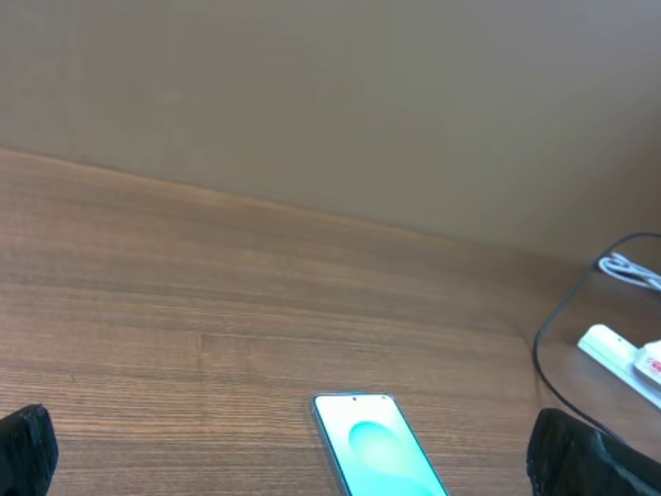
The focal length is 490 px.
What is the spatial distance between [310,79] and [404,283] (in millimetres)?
266

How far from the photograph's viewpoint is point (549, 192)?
0.78 meters

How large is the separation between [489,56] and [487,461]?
484 mm

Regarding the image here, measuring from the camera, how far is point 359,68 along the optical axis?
595 millimetres

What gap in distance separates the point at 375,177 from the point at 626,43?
373 millimetres

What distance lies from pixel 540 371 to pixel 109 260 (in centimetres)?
43.7

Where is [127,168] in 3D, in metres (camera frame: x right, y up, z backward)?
(-0.246, 0.096, -0.582)

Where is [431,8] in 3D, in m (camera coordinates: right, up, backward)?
(0.116, 0.277, -0.579)

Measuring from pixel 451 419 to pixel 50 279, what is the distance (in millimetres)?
338

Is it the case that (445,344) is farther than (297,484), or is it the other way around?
(445,344)

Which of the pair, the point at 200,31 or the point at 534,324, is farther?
the point at 534,324

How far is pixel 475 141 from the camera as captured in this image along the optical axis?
69.2cm

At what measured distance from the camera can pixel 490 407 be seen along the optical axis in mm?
430

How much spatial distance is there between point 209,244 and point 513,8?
0.46 m

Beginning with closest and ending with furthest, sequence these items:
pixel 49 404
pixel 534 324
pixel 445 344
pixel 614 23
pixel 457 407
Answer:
pixel 49 404
pixel 457 407
pixel 445 344
pixel 534 324
pixel 614 23

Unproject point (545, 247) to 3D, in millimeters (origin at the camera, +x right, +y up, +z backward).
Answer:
(356, 1, -836)

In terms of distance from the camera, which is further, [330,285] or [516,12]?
[516,12]

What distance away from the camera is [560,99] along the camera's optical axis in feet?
2.27

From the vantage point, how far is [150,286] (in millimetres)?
409

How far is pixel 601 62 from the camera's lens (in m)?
0.68

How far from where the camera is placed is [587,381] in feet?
1.74

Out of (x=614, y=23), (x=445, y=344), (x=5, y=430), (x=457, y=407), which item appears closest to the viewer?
(x=5, y=430)

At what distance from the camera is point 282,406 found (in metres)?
0.34
